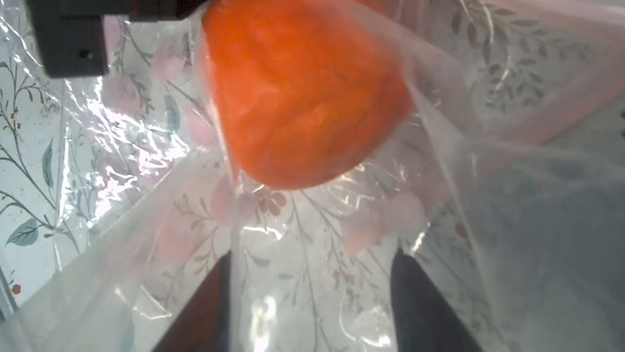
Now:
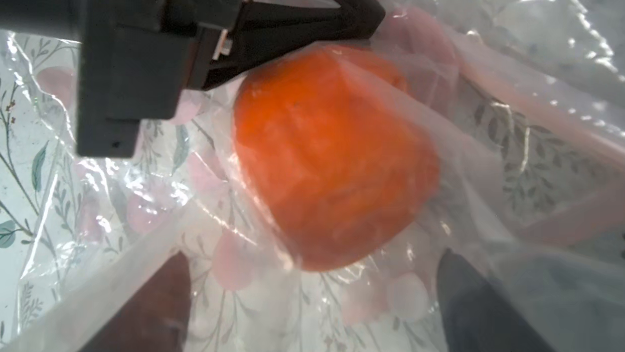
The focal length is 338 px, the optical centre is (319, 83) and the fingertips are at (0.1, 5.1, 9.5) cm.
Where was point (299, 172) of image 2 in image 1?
[260, 85]
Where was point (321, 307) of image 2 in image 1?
[325, 244]
